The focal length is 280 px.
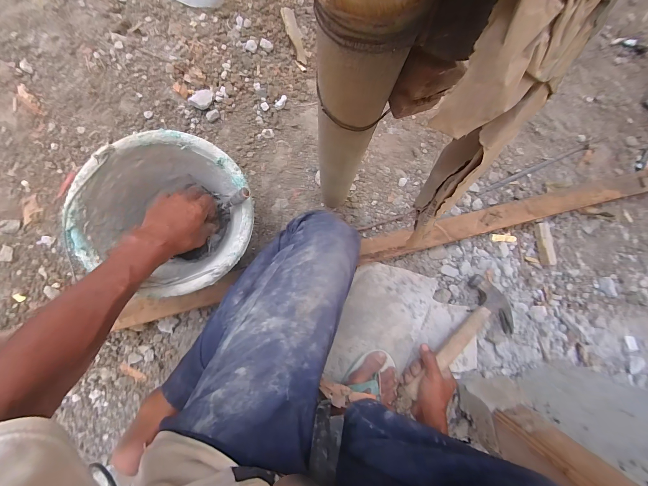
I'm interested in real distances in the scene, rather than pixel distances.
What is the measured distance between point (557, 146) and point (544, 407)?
1.988ft

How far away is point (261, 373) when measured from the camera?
0.374 metres

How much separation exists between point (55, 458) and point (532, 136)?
0.955 meters

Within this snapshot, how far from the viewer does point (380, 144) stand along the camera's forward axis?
25.78 inches

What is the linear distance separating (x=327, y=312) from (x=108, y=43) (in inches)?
27.95

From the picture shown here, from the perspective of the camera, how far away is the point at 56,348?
26.7 cm

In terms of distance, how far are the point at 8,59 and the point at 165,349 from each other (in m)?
0.655

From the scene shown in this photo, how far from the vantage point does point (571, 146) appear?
69.7cm

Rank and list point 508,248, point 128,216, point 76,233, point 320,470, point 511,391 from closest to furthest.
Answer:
point 320,470
point 76,233
point 128,216
point 511,391
point 508,248

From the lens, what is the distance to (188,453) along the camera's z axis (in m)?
0.334

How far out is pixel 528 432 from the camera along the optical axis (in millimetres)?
451

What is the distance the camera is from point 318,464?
36.5 centimetres

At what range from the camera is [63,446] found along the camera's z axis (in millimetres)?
214

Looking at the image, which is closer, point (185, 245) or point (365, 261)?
point (185, 245)

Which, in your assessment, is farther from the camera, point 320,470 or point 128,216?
point 128,216

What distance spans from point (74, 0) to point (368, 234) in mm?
775

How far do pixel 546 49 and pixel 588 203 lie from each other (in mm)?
760

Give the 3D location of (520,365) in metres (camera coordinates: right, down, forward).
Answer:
(0.453, 0.283, 0.639)

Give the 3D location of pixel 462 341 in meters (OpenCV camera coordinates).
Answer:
(0.298, 0.212, 0.595)

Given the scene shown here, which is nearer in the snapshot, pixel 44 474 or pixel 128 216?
pixel 44 474

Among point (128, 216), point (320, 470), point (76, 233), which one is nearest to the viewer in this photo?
point (320, 470)

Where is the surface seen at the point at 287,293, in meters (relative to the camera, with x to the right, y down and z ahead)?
(-0.055, 0.076, 0.415)

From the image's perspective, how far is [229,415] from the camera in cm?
36.4
